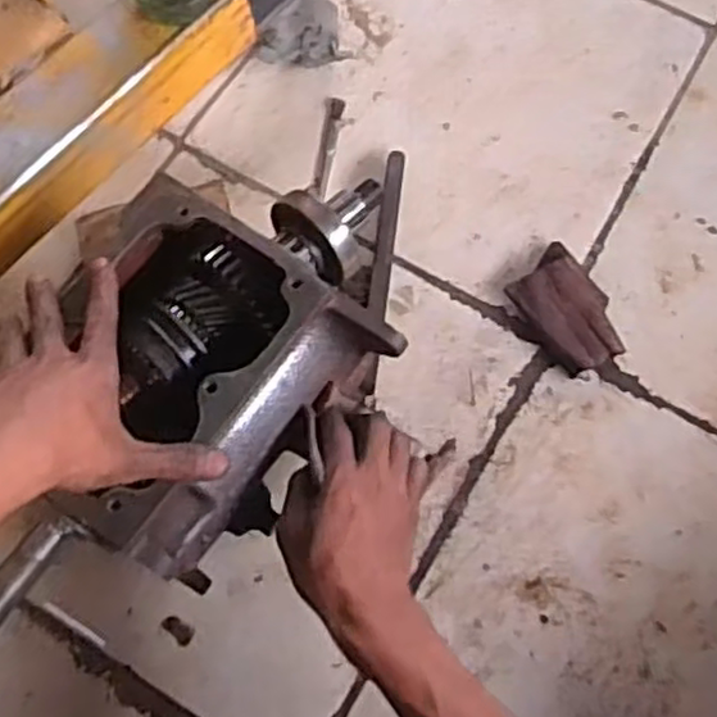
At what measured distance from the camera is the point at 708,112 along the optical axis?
0.810m

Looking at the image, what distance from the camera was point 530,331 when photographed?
753 millimetres

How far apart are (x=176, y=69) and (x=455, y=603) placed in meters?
0.483

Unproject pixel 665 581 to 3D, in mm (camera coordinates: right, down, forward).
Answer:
(248, 178, 686)

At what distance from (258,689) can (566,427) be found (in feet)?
1.052

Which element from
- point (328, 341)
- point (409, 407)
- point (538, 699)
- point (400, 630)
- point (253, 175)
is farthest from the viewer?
point (253, 175)

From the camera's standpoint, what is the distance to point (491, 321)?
29.98 inches

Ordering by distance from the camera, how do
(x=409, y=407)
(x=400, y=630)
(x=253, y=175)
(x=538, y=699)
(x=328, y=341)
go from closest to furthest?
(x=400, y=630)
(x=328, y=341)
(x=538, y=699)
(x=409, y=407)
(x=253, y=175)

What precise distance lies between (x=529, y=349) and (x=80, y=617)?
0.423 meters

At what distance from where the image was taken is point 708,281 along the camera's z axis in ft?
2.480

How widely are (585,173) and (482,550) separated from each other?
0.367 metres

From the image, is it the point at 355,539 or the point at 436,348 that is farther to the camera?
the point at 436,348

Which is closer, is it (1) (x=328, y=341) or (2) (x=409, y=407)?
(1) (x=328, y=341)

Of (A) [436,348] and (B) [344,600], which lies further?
(A) [436,348]

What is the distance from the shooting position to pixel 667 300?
2.463 ft

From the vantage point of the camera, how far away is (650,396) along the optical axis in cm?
73.4

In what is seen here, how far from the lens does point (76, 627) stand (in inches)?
27.63

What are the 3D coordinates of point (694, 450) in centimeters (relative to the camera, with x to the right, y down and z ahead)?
(28.6, 7.7, 71.4)

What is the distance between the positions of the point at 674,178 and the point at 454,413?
315 mm

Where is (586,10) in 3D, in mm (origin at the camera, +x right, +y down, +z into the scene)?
(241, -365, 855)

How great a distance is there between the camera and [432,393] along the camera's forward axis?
0.743 meters

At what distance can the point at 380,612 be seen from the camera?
510 mm

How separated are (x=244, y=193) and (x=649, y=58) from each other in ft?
1.420
